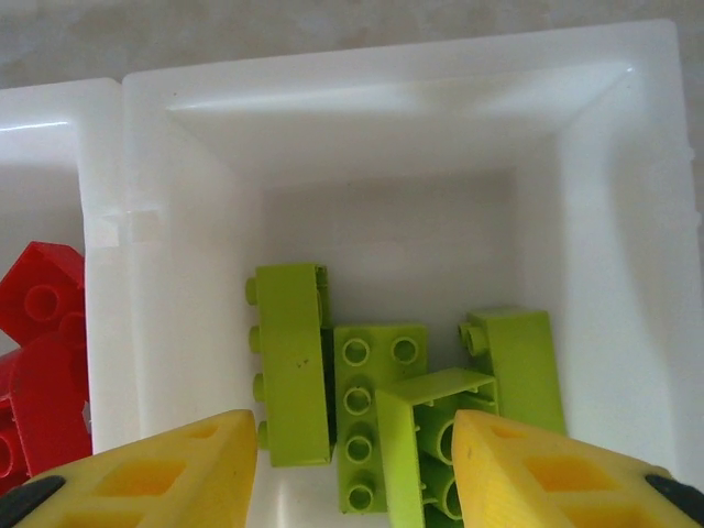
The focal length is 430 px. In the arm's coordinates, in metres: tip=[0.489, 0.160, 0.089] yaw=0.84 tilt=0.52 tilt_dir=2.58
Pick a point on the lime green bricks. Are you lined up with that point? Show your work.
Lime green bricks: at (380, 418)
Going straight down, the gripper lands at: (367, 385)
Gap right in the picture ≈ 0.005 m
Gap up in the picture ≈ -0.008 m
Picture right, in the arm's axes = (cos(yaw), sin(yaw)) = (cos(0.84), sin(0.84)) = (0.667, 0.745)
Picture up, in the arm's axes = (-sin(yaw), cos(yaw)) = (-0.745, 0.667)
Move = gap right × picture right + gap up × picture up = 0.005 × (0.667, 0.745) + (-0.008) × (-0.745, 0.667) = (0.009, -0.002) m
Target = tip + move = (0.489, 0.160) + (0.009, -0.002) = (0.498, 0.158) m
Distance to move = √(0.009² + (-0.002)²) = 0.009 m
Lined up (within 0.02 m)? 0.009 < 0.02, so yes
